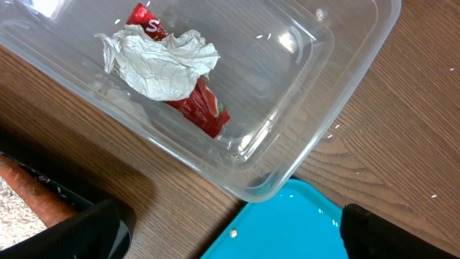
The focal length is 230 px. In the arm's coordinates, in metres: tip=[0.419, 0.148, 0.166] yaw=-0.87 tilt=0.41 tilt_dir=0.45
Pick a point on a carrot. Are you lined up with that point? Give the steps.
Carrot: at (52, 209)
Going straight down, the gripper lands at: (213, 151)
Error right in the image ~ -0.159 m
Error up in the image ~ -0.055 m
Image right, in the arm's axes = (cos(yaw), sin(yaw)) = (cos(-0.87), sin(-0.87)) = (0.645, -0.764)
Image up, in the arm's axes = (-sin(yaw), cos(yaw)) = (0.764, 0.645)
Move = error right * image right + error up * image up = -0.159 * (0.645, -0.764) + (-0.055) * (0.764, 0.645) = (-0.145, 0.086) m
Target = tip + move = (0.419, 0.148) + (-0.145, 0.086) = (0.274, 0.234) m
Distance to move = sqrt((-0.145)**2 + 0.086**2) = 0.169 m
Lined up (within 0.02 m)? 0.169 >= 0.02, so no
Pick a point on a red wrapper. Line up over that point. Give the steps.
Red wrapper: at (202, 108)
Going straight down, the gripper lands at: (213, 151)
Error right in the image ~ -0.013 m
Error up in the image ~ 0.046 m
Image right, in the arm's axes = (cos(yaw), sin(yaw)) = (cos(-0.87), sin(-0.87)) = (0.645, -0.764)
Image up, in the arm's axes = (-sin(yaw), cos(yaw)) = (0.764, 0.645)
Move = error right * image right + error up * image up = -0.013 * (0.645, -0.764) + 0.046 * (0.764, 0.645) = (0.027, 0.040) m
Target = tip + move = (0.419, 0.148) + (0.027, 0.040) = (0.446, 0.188) m
Distance to move = sqrt(0.027**2 + 0.040**2) = 0.048 m
Already lined up (within 0.02 m)? 0.048 >= 0.02, so no
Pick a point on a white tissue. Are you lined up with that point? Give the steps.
White tissue: at (160, 67)
Going straight down, the gripper lands at: (213, 151)
Error right in the image ~ -0.049 m
Error up in the image ~ 0.080 m
Image right, in the arm's axes = (cos(yaw), sin(yaw)) = (cos(-0.87), sin(-0.87)) = (0.645, -0.764)
Image up, in the arm's axes = (-sin(yaw), cos(yaw)) = (0.764, 0.645)
Move = error right * image right + error up * image up = -0.049 * (0.645, -0.764) + 0.080 * (0.764, 0.645) = (0.030, 0.089) m
Target = tip + move = (0.419, 0.148) + (0.030, 0.089) = (0.449, 0.237) m
Distance to move = sqrt(0.030**2 + 0.089**2) = 0.094 m
Lined up (within 0.02 m)? 0.094 >= 0.02, so no
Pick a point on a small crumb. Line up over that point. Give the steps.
Small crumb: at (233, 233)
Going straight down, the gripper lands at: (213, 151)
Error right in the image ~ 0.024 m
Error up in the image ~ -0.096 m
Image right, in the arm's axes = (cos(yaw), sin(yaw)) = (cos(-0.87), sin(-0.87)) = (0.645, -0.764)
Image up, in the arm's axes = (-sin(yaw), cos(yaw)) = (0.764, 0.645)
Move = error right * image right + error up * image up = 0.024 * (0.645, -0.764) + (-0.096) * (0.764, 0.645) = (-0.058, -0.080) m
Target = tip + move = (0.419, 0.148) + (-0.058, -0.080) = (0.361, 0.068) m
Distance to move = sqrt((-0.058)**2 + (-0.080)**2) = 0.099 m
Already lined up (within 0.02 m)? 0.099 >= 0.02, so no
